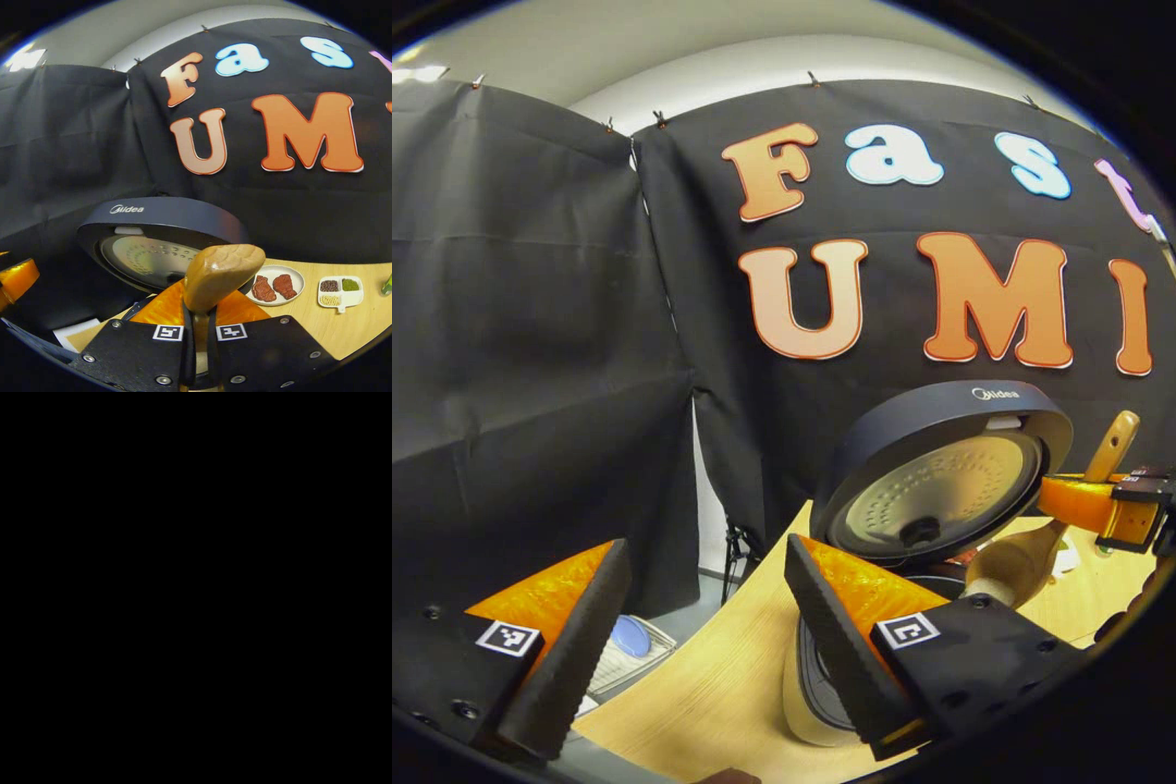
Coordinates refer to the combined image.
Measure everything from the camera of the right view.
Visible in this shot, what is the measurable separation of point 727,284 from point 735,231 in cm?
17.7

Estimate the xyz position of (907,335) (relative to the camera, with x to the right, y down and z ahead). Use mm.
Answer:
(283, -139, 739)

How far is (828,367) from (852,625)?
2.621 ft

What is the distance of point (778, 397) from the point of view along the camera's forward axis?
96.4 cm

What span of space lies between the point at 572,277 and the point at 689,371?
49.0 cm

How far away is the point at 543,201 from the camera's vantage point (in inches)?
20.50

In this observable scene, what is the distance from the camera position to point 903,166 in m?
0.634

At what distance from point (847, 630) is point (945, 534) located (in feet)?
1.022

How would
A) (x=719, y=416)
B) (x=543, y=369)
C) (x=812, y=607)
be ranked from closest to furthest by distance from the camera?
(x=812, y=607) → (x=543, y=369) → (x=719, y=416)

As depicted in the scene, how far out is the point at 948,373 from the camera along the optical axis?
2.342 ft

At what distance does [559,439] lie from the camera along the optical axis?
557 mm

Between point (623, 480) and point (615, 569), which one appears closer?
point (615, 569)

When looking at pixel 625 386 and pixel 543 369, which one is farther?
pixel 625 386

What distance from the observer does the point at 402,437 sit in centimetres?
25.6

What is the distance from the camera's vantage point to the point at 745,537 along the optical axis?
48.52 inches

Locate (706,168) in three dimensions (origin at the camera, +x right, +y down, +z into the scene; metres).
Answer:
(-0.183, -0.777, 0.835)

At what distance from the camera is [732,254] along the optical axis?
0.902 m
